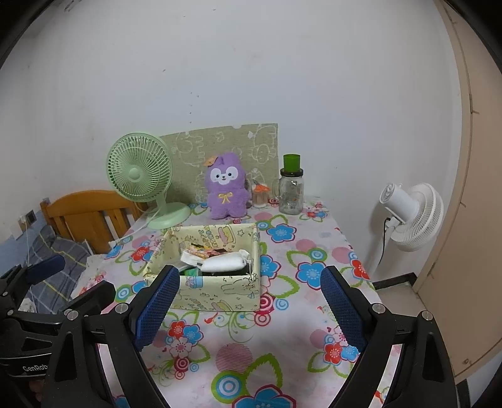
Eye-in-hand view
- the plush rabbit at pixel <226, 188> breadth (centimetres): 12.8
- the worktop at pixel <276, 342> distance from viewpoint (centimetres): 26.1
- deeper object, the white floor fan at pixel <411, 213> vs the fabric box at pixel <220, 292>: white floor fan
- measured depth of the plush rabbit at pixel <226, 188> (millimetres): 602
